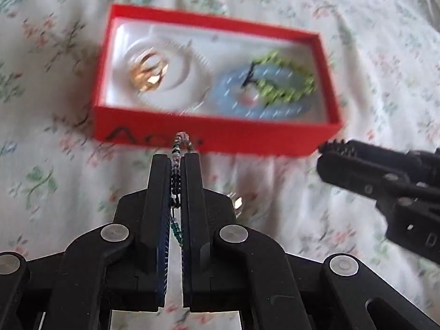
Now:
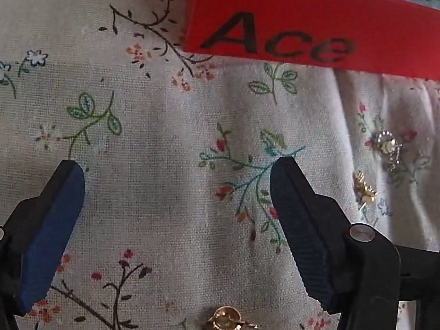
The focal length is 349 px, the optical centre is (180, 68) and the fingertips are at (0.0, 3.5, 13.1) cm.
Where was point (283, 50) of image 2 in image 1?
[155, 143]
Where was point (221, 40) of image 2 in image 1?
[116, 137]
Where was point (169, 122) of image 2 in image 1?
[83, 184]
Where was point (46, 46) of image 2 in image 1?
[16, 139]
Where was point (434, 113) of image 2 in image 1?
[275, 180]
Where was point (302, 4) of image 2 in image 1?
[156, 123]
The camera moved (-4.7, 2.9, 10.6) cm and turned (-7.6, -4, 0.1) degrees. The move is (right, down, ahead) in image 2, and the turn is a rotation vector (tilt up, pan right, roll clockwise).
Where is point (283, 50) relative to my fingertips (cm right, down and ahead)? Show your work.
Same point in image 1: (155, 143)
Lens distortion: small
Corrected for the turn = (155, 143) rotated by (7.6, 4, -0.1) degrees = (180, 96)
Disparity in x = 180 - 283 = -103 px
Pixels from centre = 180 - 180 = 0 px
Depth = (focal length · move right - pixels from centre · move ahead) / disparity = (349 · (-4.7) - 0 · 10.6) / (-103) = (-1640.3 - 0) / (-103) = -1640.3 / (-103) = 15.9 cm
Right of the camera ≈ 4.9 cm
Down from the camera ≈ -0.9 cm
From the fingertips = (right, down, depth) - fingertips = (4.9, -0.9, 15.9) - (0.0, 3.5, 13.1) = (4.9, -4.4, 2.8) cm
If I closed now, would that point be between the fingertips? no
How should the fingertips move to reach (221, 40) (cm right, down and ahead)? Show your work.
Same point in image 1: (116, 137)
Lens distortion: small
Corrected for the turn = (116, 137) rotated by (7.6, 4, -0.1) degrees = (142, 89)
Disparity in x = 142 - 221 = -79 px
Pixels from centre = 142 - 180 = -38 px
Depth = (focal length · move right - pixels from centre · move ahead) / disparity = (349 · (-4.7) - (-38) · 10.6) / (-79) = (-1640.3 - (-402.8)) / (-79) = -1237.5 / (-79) = 15.7 cm
Right of the camera = (x - centre x) · depth / focal length = (221 - 180) · 15.7 / 349 = 1.8 cm
Down from the camera = (y - centre y) · depth / focal length = (40 - 68) · 15.7 / 349 = -1.3 cm
From the fingertips = (right, down, depth) - fingertips = (1.8, -1.3, 15.7) - (0.0, 3.5, 13.1) = (1.8, -4.8, 2.6) cm
If I closed now, would that point be between the fingertips? no
